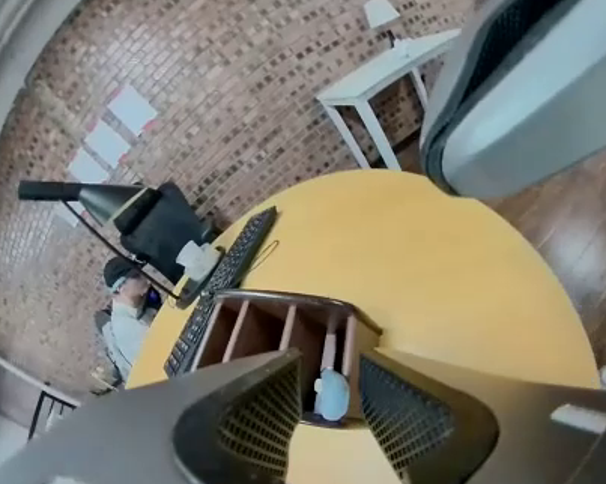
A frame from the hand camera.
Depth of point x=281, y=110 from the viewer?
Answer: The distance from the camera to point x=281, y=110 is 144.4 cm.
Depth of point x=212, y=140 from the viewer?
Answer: The distance from the camera to point x=212, y=140 is 144.3 cm.
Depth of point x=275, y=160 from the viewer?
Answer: The distance from the camera to point x=275, y=160 is 161.3 cm.
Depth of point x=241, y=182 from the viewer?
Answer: The distance from the camera to point x=241, y=182 is 164.0 cm.
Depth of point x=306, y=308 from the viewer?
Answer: The distance from the camera to point x=306, y=308 is 21.2 cm.
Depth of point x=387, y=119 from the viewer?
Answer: The distance from the camera to point x=387, y=119 is 163.5 cm.
